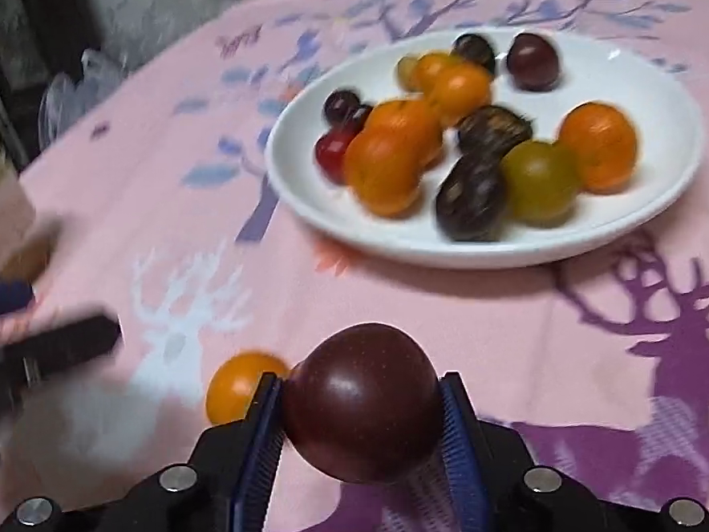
Query: A helper must lay a rope straight from the camera to one object. Which requires the shortest rope, the dark fruit at (361,401) or the orange fruit at (597,133)?
Result: the dark fruit
Query: To guard the orange fruit at (597,133) against a sideways collision with the dark fruit at (361,401), on which side of the orange fruit at (597,133) should a bumper go, left or right?
Result: left
Query: To guard the orange fruit at (597,133) against a sideways collision with the dark fruit at (361,401), on which side of the orange fruit at (597,133) should a bumper go, left or right?
Result: left
Query: If the items were listed from top to bottom as they appear in the image, would the dark fruit at (361,401) come before the orange fruit at (597,133)?
Result: no
Query: Under the rule 'ignore the dark fruit at (361,401) unless it is the nearer of it and the orange fruit at (597,133) to the lens', is the dark fruit at (361,401) ignored?
Result: no
